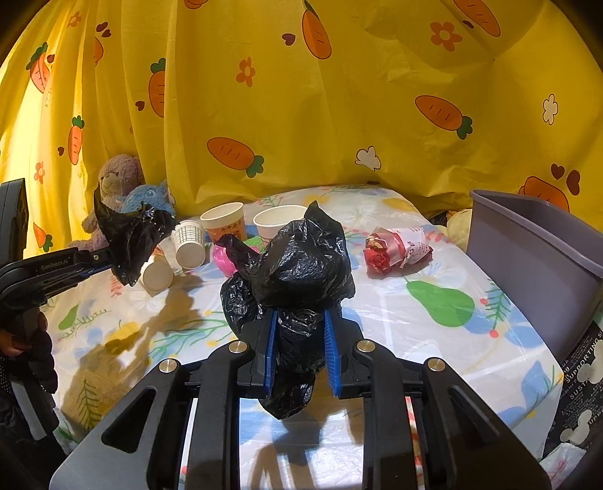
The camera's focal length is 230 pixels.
Range to the red wrapper? Answer in metres. Answer in JSON.

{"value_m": 0.247}

